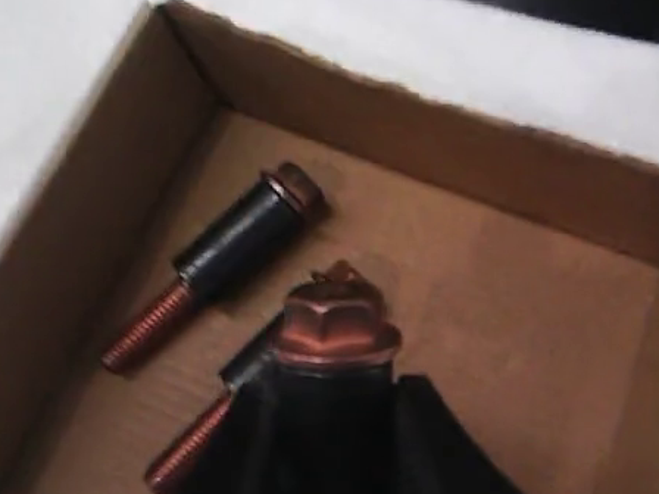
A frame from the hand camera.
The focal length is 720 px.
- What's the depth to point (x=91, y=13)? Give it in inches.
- approx. 8.9 in
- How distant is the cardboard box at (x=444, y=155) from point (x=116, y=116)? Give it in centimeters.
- approx. 7.8 cm
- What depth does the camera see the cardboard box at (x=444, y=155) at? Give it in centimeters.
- approx. 17.5 cm
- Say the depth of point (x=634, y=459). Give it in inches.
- approx. 6.2 in
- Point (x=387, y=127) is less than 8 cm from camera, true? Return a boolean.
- false
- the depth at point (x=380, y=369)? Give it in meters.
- approx. 0.104 m
